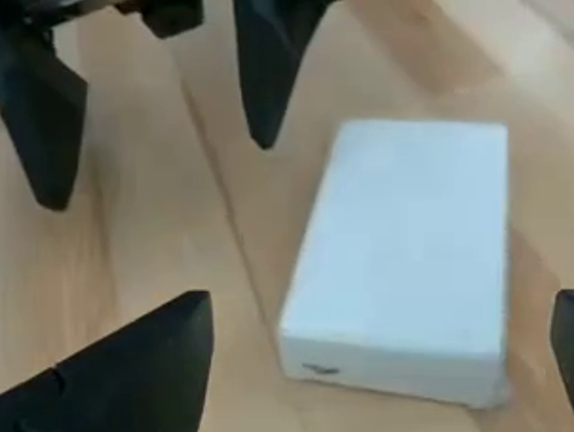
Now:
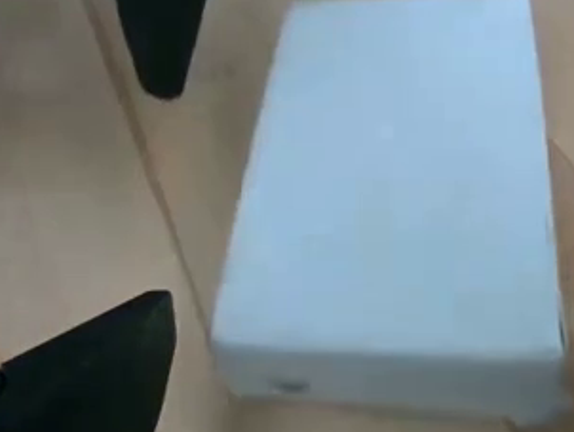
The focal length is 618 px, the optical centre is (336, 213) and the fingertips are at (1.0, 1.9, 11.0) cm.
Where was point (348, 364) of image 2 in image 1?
[367, 355]
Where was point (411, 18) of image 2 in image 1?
[425, 134]
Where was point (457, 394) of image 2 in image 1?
[434, 382]
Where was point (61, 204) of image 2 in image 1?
[170, 242]
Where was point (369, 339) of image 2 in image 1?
[382, 339]
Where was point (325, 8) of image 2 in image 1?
[368, 124]
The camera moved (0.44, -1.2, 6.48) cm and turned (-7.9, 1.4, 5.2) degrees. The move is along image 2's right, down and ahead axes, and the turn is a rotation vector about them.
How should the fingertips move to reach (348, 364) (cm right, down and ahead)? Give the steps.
In image 1: (367, 355)
Lens distortion: small
Corrected for the turn = (367, 355) rotated by (7.9, -1.4, -5.2) degrees = (360, 265)
Shift in y = 265 - 364 = -99 px
Pixels from centre = 265 - 213 = 52 px
Depth = (focal length · move down - pixels from centre · move ahead) / shift = (618 · (-1.2) - 52 · 6.48) / (-99) = (-741.6 - 336.96) / (-99) = -1078.56 / (-99) = 10.9 cm
Right of the camera = (x - centre x) · depth / focal length = (348 - 336) · 10.9 / 618 = 0.2 cm
Down from the camera = (y - centre y) · depth / focal length = (364 - 213) · 10.9 / 618 = 2.7 cm
Offset = (right, down, depth) - fingertips = (0.2, 2.7, 10.9) - (1.0, 1.9, 11.0) = (-0.8, 0.8, -0.1) cm
Between the fingers? yes
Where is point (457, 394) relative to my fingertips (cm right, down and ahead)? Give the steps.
In image 1: (434, 382)
Lens distortion: small
Corrected for the turn = (434, 382) rotated by (7.9, -1.4, -5.2) degrees = (427, 284)
Shift in y = 284 - 394 = -110 px
Pixels from centre = 284 - 213 = 71 px
Depth = (focal length · move down - pixels from centre · move ahead) / shift = (618 · (-1.2) - 71 · 6.48) / (-110) = (-741.6 - 460.08) / (-110) = -1201.68 / (-110) = 10.9 cm
Right of the camera = (x - centre x) · depth / focal length = (457 - 336) · 10.9 / 618 = 2.1 cm
Down from the camera = (y - centre y) · depth / focal length = (394 - 213) · 10.9 / 618 = 3.2 cm
Offset = (right, down, depth) - fingertips = (2.1, 3.2, 10.9) - (1.0, 1.9, 11.0) = (1.1, 1.3, -0.1) cm
Between the fingers? maybe
